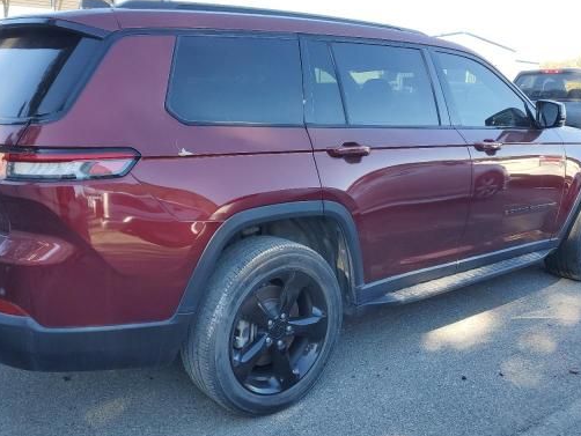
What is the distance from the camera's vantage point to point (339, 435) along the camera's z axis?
8.63 ft

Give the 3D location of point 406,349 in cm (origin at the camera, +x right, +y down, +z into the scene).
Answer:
(70, 79, 348)

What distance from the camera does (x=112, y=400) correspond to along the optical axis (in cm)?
282

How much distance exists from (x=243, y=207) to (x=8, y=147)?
3.14 feet

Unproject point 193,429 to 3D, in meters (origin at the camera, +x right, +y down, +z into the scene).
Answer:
(-0.44, 0.97, 2.63)

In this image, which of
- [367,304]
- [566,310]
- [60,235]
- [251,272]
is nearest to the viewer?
[60,235]

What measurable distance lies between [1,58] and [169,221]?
1.14 meters

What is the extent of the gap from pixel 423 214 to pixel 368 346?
88 centimetres

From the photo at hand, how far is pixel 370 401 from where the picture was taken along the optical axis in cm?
291

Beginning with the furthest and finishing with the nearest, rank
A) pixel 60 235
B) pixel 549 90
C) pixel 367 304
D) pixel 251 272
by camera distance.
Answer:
pixel 549 90, pixel 367 304, pixel 251 272, pixel 60 235

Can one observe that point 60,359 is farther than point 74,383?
No

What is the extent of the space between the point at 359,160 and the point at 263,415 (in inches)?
53.0

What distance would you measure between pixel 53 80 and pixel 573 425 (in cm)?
279

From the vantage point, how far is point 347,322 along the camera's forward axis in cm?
389

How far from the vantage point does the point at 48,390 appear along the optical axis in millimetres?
2877

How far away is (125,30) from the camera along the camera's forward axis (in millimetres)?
2287

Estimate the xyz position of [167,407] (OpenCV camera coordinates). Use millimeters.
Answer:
(-601, 923, 2788)

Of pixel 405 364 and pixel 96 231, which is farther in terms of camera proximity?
pixel 405 364

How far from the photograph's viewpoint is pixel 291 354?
292 centimetres

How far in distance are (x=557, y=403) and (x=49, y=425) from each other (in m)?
2.47

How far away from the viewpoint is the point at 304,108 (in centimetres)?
282

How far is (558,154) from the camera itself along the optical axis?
422 centimetres
